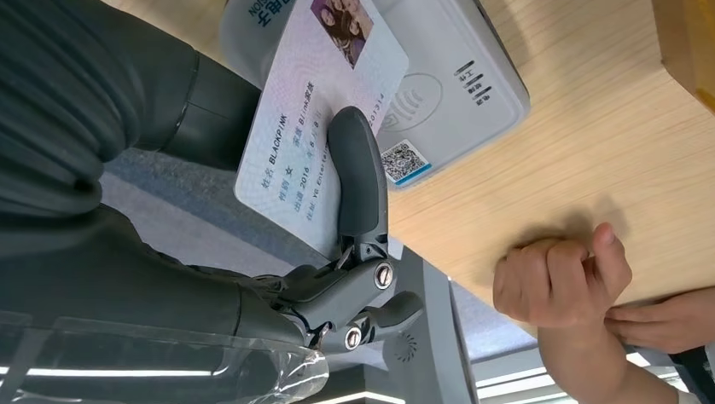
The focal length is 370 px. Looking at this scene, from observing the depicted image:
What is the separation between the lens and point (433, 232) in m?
0.291

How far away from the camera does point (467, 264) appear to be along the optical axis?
1.097 ft

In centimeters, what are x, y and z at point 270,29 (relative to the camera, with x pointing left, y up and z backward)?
(3.2, 6.3, -13.4)

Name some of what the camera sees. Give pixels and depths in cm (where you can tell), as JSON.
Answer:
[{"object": "grey-white card reader", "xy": [462, 86], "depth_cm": 15.4}, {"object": "white ID card", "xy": [314, 123]}]

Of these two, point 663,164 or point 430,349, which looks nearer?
point 663,164

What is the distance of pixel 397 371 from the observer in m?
1.218

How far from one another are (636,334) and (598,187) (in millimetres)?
298

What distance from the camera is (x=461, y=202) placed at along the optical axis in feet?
0.872

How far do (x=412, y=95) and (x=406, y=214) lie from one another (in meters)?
0.128

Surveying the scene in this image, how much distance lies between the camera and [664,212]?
0.294 meters

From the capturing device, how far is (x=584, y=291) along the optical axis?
278 millimetres

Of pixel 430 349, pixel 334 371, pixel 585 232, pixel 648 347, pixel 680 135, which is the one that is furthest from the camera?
pixel 334 371

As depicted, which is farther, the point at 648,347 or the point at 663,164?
the point at 648,347

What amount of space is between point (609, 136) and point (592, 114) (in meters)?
0.027

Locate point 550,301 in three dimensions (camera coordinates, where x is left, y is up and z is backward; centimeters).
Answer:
(-15.4, -7.9, -29.0)

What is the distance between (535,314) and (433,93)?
22.7 centimetres

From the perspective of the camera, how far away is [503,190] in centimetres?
25.9

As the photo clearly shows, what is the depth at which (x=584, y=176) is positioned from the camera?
253mm
